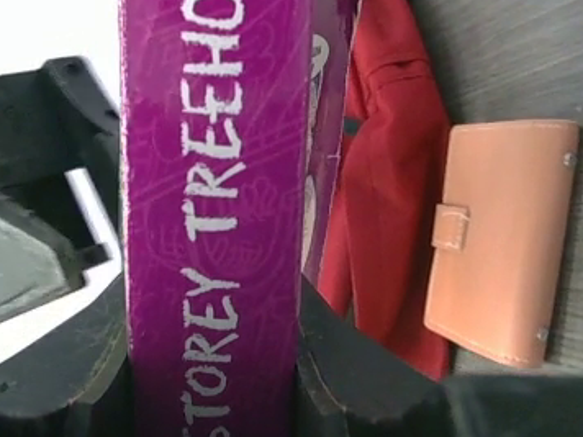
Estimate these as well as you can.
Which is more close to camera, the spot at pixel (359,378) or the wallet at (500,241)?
the spot at pixel (359,378)
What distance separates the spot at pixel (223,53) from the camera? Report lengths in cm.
7.4 centimetres
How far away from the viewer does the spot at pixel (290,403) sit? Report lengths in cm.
9.1 centimetres
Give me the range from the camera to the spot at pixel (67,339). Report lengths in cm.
9.2 centimetres
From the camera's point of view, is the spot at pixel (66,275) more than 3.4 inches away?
yes
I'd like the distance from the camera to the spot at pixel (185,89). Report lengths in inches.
3.0 inches
